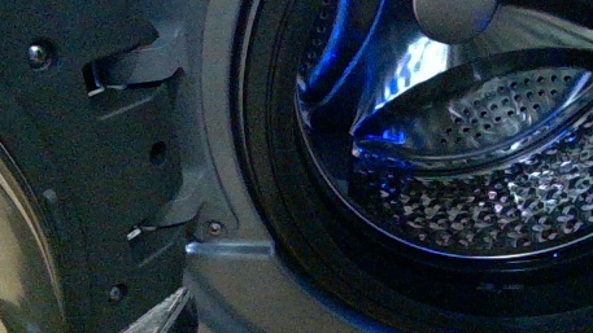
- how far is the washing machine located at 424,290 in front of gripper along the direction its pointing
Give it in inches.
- Roughly 9.8 inches.
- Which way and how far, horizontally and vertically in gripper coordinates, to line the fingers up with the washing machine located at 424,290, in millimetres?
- The alignment correction needed for the washing machine located at 424,290 in the gripper's own frame is 47 millimetres to the right and 194 millimetres down.
